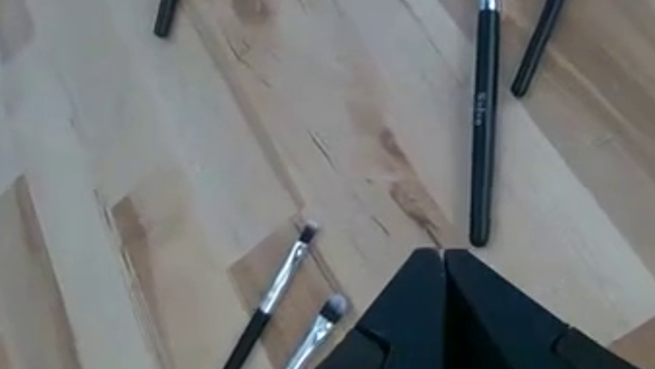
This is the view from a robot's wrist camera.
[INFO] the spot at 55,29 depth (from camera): 353 mm
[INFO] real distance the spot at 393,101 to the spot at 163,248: 121 mm
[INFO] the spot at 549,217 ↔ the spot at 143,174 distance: 184 mm
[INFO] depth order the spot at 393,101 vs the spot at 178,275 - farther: the spot at 178,275
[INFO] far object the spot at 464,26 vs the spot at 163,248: the spot at 163,248
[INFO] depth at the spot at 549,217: 198 mm
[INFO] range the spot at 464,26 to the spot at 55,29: 236 mm
